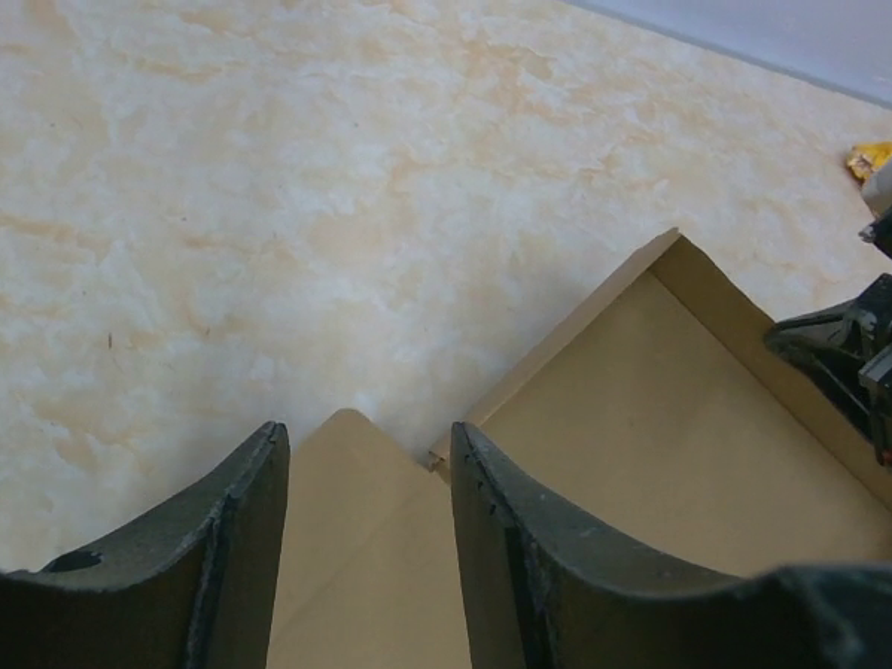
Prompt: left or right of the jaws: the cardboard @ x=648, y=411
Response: Right

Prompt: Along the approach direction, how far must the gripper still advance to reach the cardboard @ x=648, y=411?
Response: Approximately 15cm

